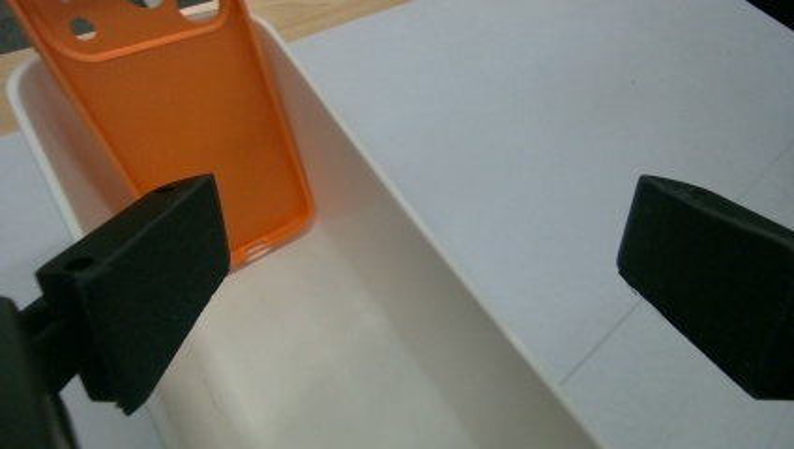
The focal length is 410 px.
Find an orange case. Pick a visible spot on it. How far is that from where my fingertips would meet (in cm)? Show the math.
Where the fingertips would meet: pixel (415, 207), depth ≈ 10.8 cm
Orange case: pixel (167, 81), depth ≈ 16.9 cm
Forward = object depth - fingertip depth = 16.9 - 10.8 = 6.1 cm
Right of the fingertips ≈ -10.1 cm
Down from the fingertips ≈ -5.5 cm
Total distance = √(forward² + right² + down²) = √(6.1² + (-10.1)² + (-5.5)²) = 13.0 cm
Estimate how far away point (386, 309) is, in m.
0.211
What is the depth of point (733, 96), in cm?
37.0
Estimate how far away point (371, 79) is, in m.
0.305
